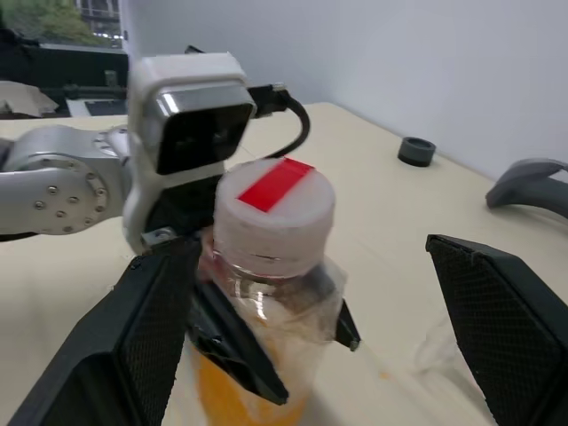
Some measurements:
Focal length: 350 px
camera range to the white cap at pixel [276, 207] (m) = 0.112
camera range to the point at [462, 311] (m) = 0.083
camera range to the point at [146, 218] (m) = 0.184
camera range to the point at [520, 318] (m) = 0.064
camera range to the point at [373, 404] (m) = 0.248
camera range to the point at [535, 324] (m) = 0.061
